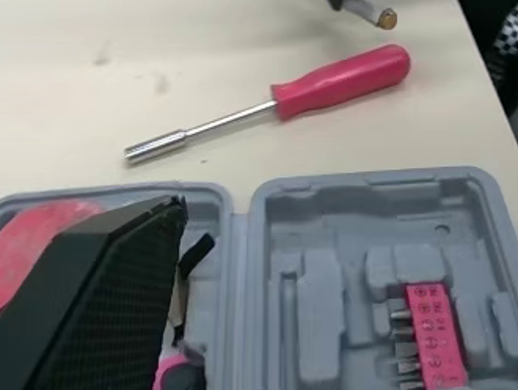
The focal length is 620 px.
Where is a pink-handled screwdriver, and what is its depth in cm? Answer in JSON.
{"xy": [352, 77], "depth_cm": 35.8}
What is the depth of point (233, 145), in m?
0.35
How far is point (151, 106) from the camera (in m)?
0.38
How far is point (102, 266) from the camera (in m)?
0.07
